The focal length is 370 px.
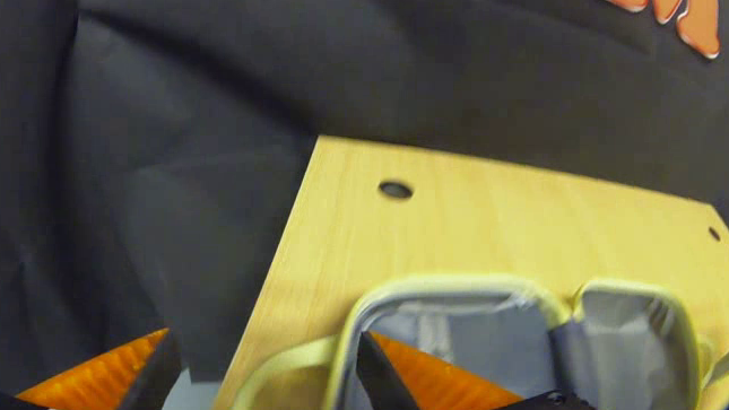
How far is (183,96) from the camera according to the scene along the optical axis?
46.8 cm

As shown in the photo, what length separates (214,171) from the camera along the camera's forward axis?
0.54 m

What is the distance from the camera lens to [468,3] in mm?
376

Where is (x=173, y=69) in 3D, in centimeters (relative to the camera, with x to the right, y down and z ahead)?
(-27.2, -23.0, 44.3)

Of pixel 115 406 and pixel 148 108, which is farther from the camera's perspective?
pixel 148 108

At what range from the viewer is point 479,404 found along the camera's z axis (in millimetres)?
91

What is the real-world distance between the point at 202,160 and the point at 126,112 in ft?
0.51

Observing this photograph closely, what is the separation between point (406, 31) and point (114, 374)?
47.9cm

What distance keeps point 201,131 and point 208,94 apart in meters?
0.07

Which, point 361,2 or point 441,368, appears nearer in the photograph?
point 441,368

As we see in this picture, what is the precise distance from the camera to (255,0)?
14.80 inches

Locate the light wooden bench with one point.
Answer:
[510,214]

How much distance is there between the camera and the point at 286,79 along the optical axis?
477mm

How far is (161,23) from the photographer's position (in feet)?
1.26

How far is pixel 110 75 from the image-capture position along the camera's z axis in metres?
0.41

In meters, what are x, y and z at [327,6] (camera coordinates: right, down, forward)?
(-0.031, -0.280, 0.388)

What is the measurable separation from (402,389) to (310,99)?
478 mm

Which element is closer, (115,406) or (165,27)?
(115,406)
